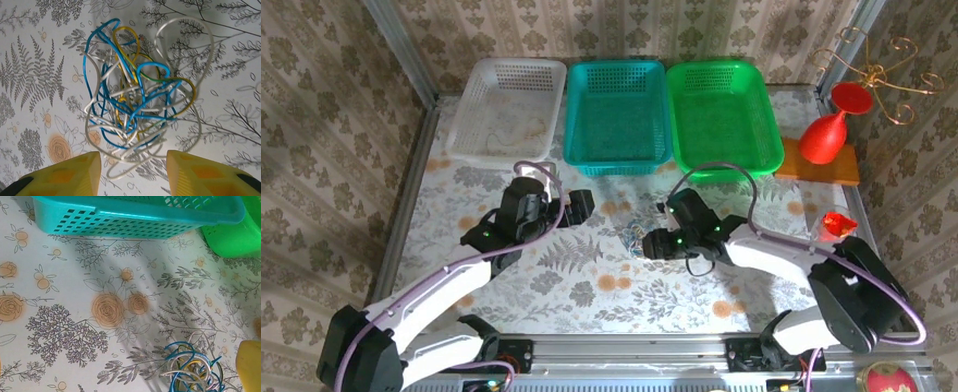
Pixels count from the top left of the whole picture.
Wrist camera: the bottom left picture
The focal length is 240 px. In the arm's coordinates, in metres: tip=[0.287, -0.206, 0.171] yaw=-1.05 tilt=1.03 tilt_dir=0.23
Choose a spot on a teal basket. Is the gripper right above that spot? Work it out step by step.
Teal basket: pixel (129, 212)
Going straight down, the gripper lands at: (44, 382)
Gap right in the picture ≈ 0.035 m
Gap up in the picture ≈ 0.123 m
Picture right, in the arm's axes = (cos(yaw), sin(yaw)) = (cos(-1.05), sin(-1.05)) = (0.498, -0.867)
Picture up, in the arm's axes = (-sin(yaw), cos(yaw)) = (0.867, 0.498)
Move = gap right * picture right + gap up * picture up = 0.035 * (0.498, -0.867) + 0.123 * (0.867, 0.498) = (0.124, 0.031) m
Goal = tip + move = (0.287, -0.206) + (0.124, 0.031) = (0.411, -0.175) m
Distance to move = sqrt(0.124^2 + 0.031^2) = 0.128 m
Lined up (within 0.02 m)? 0.128 >= 0.02, so no
